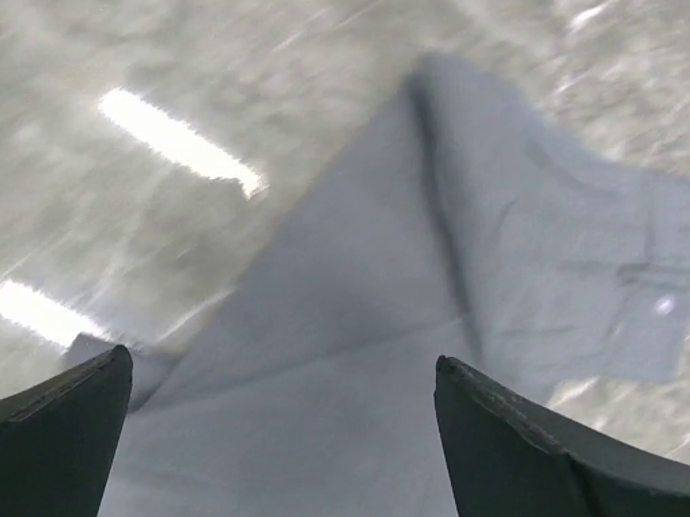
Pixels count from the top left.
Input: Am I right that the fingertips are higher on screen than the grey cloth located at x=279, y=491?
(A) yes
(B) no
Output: (A) yes
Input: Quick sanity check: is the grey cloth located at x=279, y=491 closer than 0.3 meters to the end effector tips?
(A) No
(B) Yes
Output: (B) Yes
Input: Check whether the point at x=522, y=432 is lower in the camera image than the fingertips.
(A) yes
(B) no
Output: (A) yes
